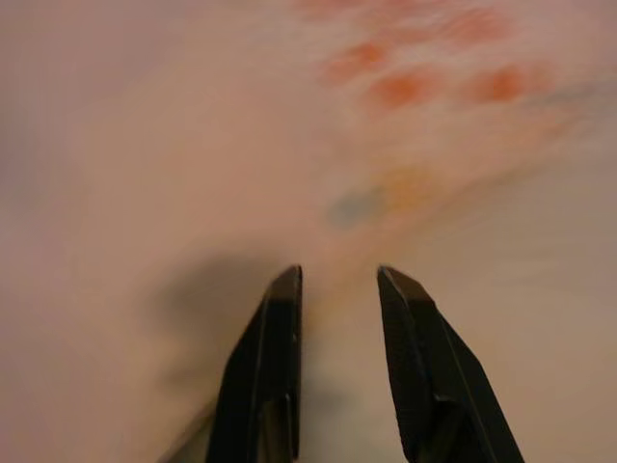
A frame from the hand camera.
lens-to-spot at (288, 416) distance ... 2.8 inches.
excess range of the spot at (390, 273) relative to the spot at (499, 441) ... 1.5 inches.
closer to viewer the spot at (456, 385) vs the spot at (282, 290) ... The spot at (456, 385).
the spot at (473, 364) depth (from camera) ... 3.0 inches.
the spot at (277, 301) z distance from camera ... 3.5 inches.
